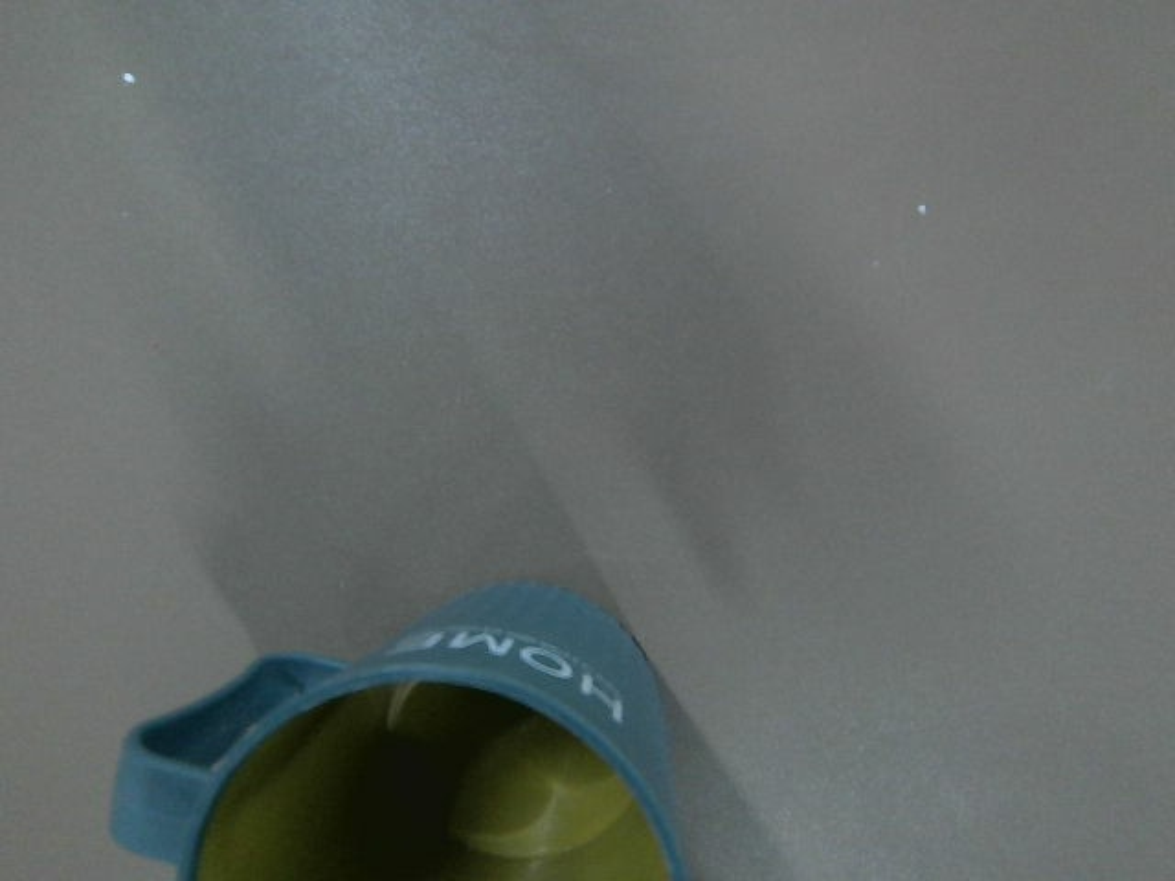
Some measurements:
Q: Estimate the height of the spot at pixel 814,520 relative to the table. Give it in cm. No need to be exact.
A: 0 cm
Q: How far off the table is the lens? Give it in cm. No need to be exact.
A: 23 cm
